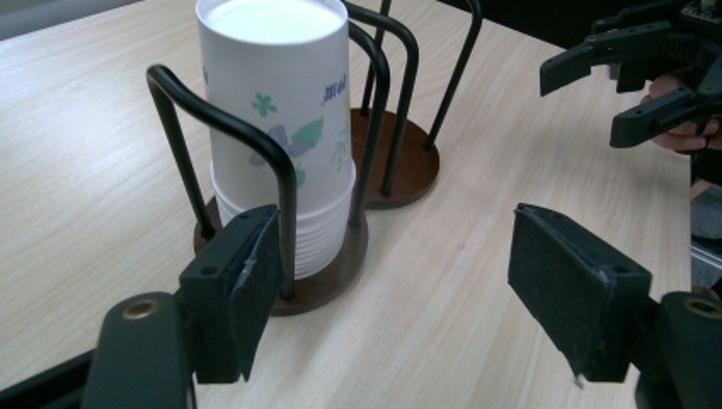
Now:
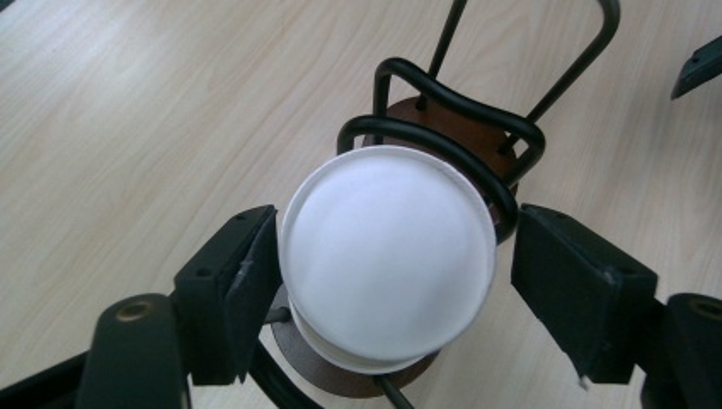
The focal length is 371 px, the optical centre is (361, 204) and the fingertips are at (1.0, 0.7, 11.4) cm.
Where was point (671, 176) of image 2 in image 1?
[572, 189]
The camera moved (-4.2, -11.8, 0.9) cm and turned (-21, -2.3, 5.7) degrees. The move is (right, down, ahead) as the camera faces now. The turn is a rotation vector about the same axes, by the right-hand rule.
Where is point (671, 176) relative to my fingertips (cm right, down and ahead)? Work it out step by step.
Same point in image 1: (572, 189)
Lens distortion: small
Without the rotation = (572, 189) rotated by (21, 2.3, -5.7) degrees = (605, 16)
Shift in y = 16 - 176 = -160 px
Pixels from centre = 16 - 204 = -188 px
Depth = (focal length × move down - pixels from centre × move ahead) / shift = (371 × (-11.8) - (-188) × 0.9) / (-160) = (-4377.8 - (-169.2)) / (-160) = -4208.6 / (-160) = 26.3 cm
Right of the camera ≈ 22.3 cm
Down from the camera ≈ -2.0 cm
From the fingertips = (right, down, depth) - fingertips = (22.3, -2.0, 26.3) - (1.0, 0.7, 11.4) = (21.3, -2.7, 14.9) cm
If I closed now, would that point be between the fingertips? no
